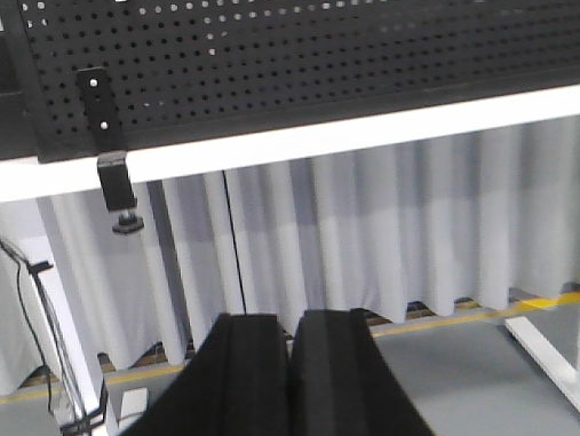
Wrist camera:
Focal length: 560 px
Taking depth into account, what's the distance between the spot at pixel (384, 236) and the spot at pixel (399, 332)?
Around 30.8 cm, point to point.
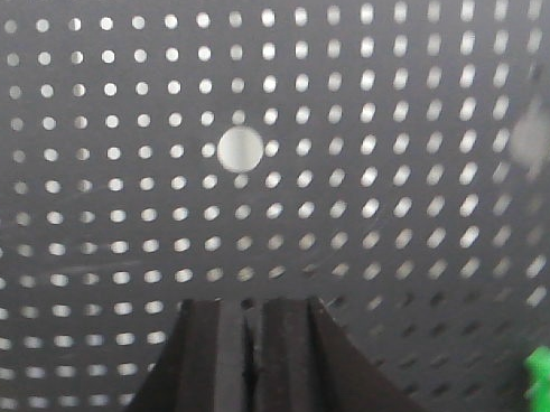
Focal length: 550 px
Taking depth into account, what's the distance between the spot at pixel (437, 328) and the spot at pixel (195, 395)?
Around 22.3 cm, point to point.
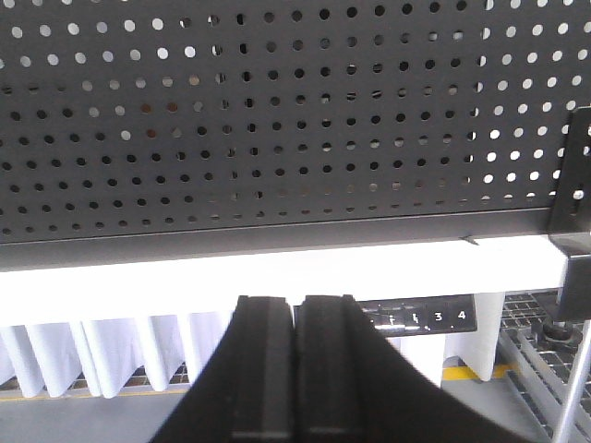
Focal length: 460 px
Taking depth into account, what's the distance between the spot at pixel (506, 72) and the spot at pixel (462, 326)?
Around 17.2 cm, point to point.
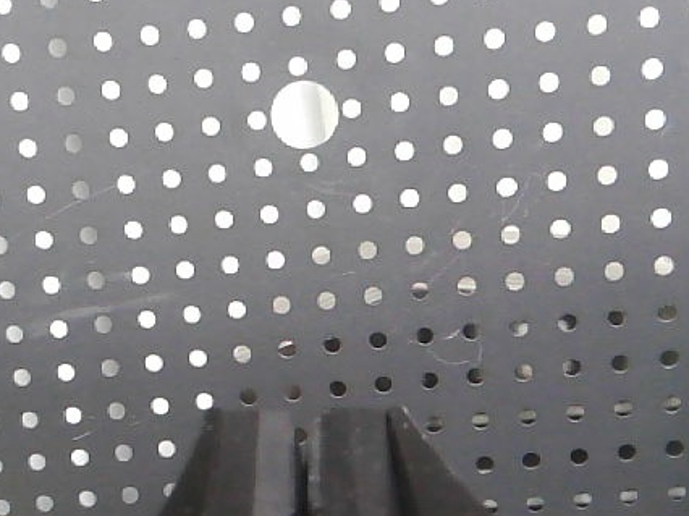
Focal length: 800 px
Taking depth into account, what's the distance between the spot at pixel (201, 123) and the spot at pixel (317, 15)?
Around 5.2 cm, point to point.
